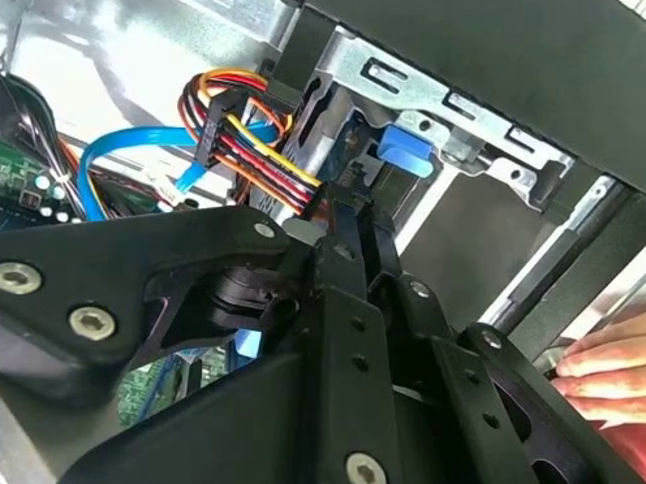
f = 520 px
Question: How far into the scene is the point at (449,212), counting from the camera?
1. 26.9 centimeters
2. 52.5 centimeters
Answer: 1.

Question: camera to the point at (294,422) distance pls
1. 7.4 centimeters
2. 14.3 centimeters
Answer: 1.

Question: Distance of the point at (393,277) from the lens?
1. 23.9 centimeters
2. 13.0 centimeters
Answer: 2.

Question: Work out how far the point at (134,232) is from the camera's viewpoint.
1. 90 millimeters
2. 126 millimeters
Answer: 1.

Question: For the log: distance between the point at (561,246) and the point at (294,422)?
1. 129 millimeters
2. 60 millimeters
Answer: 1.

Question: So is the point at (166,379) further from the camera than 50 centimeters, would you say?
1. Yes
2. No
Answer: 2.

